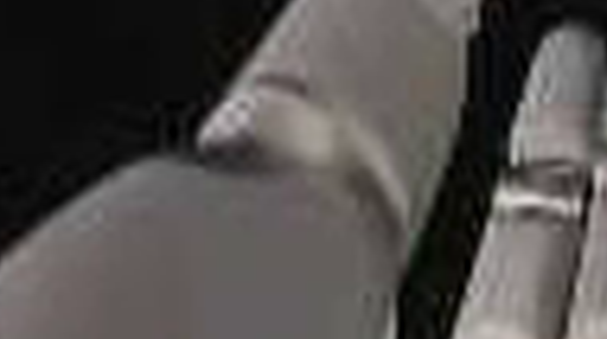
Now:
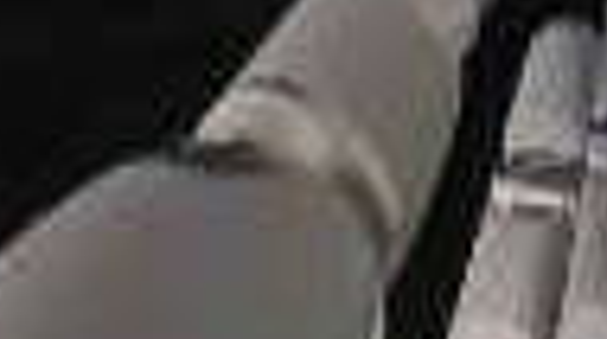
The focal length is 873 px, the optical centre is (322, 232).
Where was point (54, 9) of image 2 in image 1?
out of view
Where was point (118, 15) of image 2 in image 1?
out of view
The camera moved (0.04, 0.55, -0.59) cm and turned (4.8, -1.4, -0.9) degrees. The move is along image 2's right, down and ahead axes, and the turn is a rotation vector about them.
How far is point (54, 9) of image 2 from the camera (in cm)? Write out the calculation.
Match in image 1: out of view, so can't triangulate
Depth ≈ 88.8 cm
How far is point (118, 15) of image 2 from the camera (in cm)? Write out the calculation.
Match in image 1: out of view, so can't triangulate
Depth ≈ 85.2 cm
